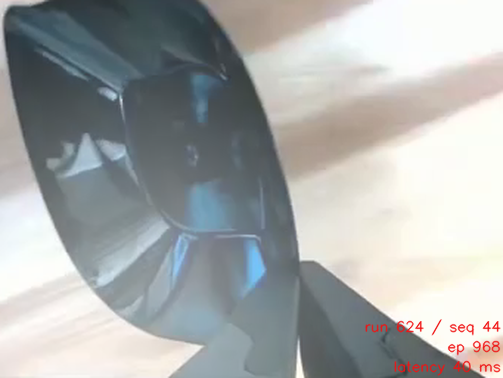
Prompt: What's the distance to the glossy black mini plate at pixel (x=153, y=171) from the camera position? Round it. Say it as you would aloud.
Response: Twelve centimetres

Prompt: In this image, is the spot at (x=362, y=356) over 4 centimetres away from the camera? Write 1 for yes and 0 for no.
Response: 1

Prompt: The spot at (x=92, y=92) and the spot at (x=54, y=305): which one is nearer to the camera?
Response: The spot at (x=92, y=92)

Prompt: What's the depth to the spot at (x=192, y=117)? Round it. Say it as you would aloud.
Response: Twelve centimetres

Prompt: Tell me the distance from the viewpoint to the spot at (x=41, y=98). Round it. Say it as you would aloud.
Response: Twelve centimetres

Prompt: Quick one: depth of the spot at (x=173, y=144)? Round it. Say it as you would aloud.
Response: Twelve centimetres

